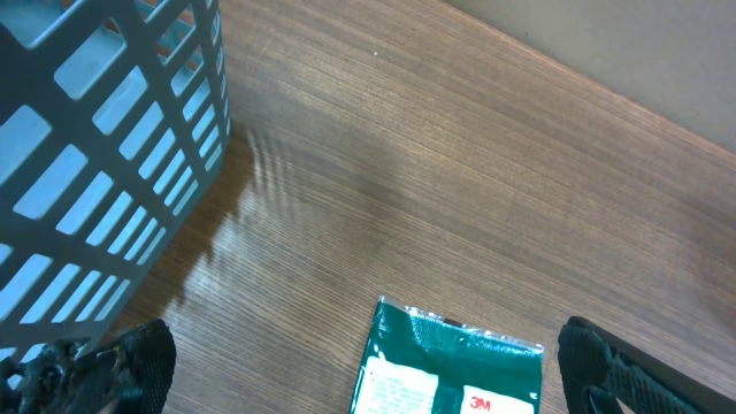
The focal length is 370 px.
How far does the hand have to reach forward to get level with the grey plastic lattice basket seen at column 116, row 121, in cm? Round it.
7 cm
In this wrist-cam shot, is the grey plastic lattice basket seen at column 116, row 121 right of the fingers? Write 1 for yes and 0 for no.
0
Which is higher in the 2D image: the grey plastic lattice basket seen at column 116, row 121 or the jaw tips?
the grey plastic lattice basket seen at column 116, row 121
